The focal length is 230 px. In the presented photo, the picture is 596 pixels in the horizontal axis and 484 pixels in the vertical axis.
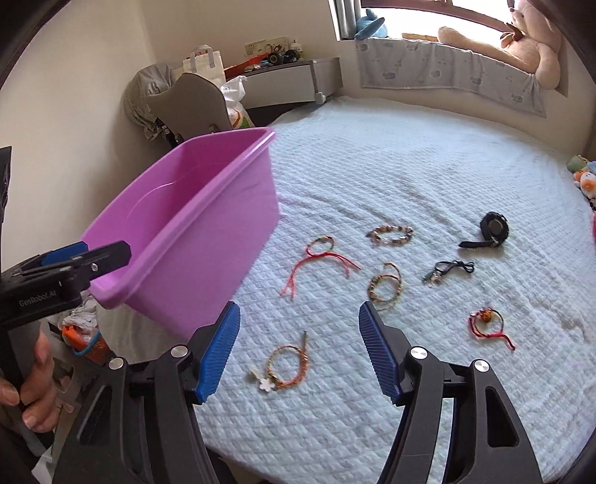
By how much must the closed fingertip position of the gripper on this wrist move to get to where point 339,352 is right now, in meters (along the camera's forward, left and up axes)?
(0.147, -0.052, -0.092)

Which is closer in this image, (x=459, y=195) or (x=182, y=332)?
(x=182, y=332)

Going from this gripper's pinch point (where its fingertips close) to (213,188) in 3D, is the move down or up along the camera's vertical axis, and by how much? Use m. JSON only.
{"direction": "up", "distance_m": 0.110}

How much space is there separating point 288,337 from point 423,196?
395 mm

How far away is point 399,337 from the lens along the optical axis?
8.5cm

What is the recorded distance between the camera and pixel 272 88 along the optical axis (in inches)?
33.86

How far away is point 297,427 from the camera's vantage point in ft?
0.718

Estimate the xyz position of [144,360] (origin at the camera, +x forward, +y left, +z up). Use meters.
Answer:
(0.297, 0.267, -0.183)

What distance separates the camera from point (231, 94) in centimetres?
75.5

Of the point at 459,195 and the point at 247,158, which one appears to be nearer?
the point at 247,158

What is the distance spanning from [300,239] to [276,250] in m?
0.047

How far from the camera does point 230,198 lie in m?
0.287

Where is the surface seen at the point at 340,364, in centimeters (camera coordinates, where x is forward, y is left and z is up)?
(26.6, -5.2, -14.0)

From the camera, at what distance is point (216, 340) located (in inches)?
3.37

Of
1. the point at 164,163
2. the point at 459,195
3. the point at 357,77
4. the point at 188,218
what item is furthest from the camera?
the point at 357,77

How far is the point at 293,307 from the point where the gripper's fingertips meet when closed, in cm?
20.6

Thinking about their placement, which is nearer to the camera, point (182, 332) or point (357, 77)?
point (182, 332)

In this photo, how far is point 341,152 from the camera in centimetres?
62.1

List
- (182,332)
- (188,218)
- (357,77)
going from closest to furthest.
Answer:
1. (188,218)
2. (182,332)
3. (357,77)

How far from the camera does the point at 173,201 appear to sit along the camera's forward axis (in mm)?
429

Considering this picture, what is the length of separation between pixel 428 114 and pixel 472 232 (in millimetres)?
804

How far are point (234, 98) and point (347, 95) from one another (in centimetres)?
71.0

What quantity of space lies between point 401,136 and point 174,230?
753mm

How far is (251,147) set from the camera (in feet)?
0.961

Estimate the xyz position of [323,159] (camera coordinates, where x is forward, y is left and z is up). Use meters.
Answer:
(0.602, -0.066, 0.265)

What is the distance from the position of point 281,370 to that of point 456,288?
0.288 metres

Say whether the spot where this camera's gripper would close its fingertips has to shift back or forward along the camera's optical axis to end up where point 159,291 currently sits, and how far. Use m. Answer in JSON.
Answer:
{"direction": "forward", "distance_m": 0.083}
